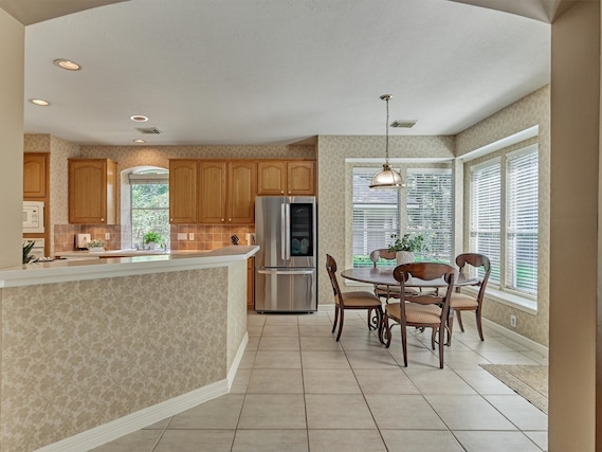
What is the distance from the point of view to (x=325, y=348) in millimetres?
3383

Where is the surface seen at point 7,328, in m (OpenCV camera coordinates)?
(-1.36, 0.47, 1.49)

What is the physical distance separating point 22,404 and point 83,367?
0.28 m

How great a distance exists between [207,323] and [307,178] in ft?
10.5

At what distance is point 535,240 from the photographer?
3688mm

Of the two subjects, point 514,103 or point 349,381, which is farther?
point 514,103

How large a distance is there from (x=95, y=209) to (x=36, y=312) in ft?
13.0

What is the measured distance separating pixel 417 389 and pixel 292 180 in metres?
3.33

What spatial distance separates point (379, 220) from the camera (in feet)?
17.3

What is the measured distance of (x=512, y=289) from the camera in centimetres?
409

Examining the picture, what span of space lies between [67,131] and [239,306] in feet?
12.0

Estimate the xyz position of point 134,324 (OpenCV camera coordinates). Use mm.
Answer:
(-988, 584, 1946)

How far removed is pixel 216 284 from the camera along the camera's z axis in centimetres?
235

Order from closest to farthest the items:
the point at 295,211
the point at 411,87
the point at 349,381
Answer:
the point at 349,381, the point at 411,87, the point at 295,211

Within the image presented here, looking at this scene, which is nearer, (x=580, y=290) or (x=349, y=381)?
(x=580, y=290)

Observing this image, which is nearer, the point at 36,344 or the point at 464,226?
the point at 36,344

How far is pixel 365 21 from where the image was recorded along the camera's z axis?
86.1 inches

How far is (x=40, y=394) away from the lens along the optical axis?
63.2 inches

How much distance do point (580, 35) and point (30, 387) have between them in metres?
2.97

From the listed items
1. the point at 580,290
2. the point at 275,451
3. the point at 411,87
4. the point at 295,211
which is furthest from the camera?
the point at 295,211

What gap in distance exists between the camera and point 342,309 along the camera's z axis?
3.60m

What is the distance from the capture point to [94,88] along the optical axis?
311 centimetres

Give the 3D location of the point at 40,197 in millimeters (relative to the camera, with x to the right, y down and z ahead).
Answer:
(-3682, -405, 4573)
